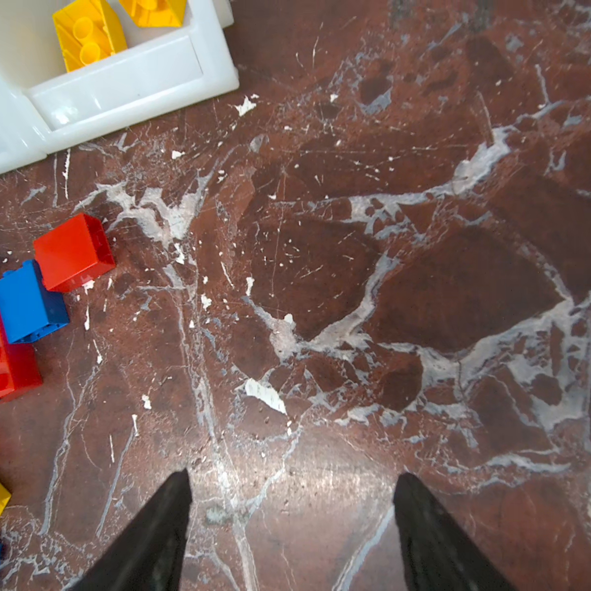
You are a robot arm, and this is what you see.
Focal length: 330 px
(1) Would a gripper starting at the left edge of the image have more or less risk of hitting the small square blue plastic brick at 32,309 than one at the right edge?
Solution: More
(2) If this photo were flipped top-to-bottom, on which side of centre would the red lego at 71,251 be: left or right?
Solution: Left
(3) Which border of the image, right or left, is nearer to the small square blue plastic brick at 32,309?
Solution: Left
